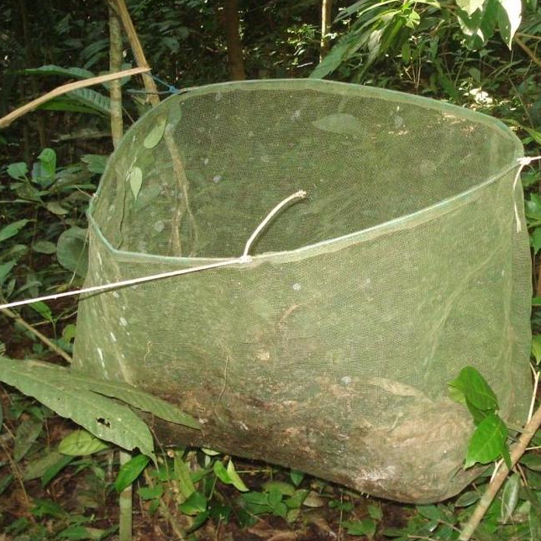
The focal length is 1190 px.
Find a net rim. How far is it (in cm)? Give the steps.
Location: (337, 240)
Edges: (89, 202), (522, 148)
Size in the image = sqrt((522 - 89)^2 + (202 - 148)^2) = 436 px
True size ≈ 90.5 cm
Distance from the camera = focal length * true size / size in the image = 1190 * 90.5 / 436 = 247.0 cm
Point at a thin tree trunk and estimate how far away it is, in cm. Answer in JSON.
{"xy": [124, 10], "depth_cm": 318.3}
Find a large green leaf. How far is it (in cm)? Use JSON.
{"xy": [73, 401], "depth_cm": 230.2}
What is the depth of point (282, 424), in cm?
259.3
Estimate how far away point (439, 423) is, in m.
2.638
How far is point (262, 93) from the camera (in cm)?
307.1
